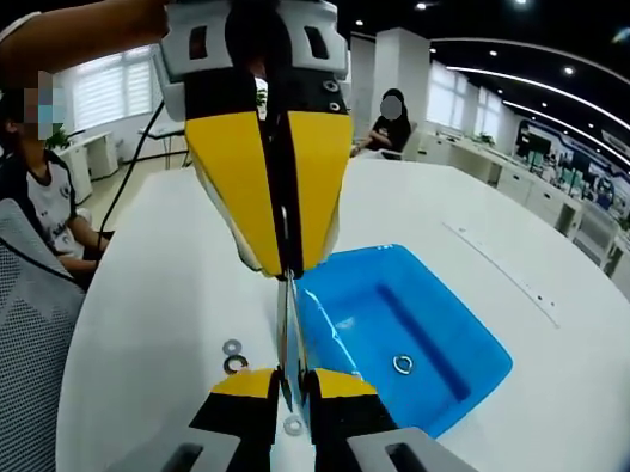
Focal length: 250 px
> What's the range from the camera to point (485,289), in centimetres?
28.1 cm.
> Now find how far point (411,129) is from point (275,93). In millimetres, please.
2479 mm.
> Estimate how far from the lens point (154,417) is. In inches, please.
4.6 in.
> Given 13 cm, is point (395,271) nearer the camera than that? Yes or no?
No.
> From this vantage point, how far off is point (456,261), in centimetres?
33.4 cm.
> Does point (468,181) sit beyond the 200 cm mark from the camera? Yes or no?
No.
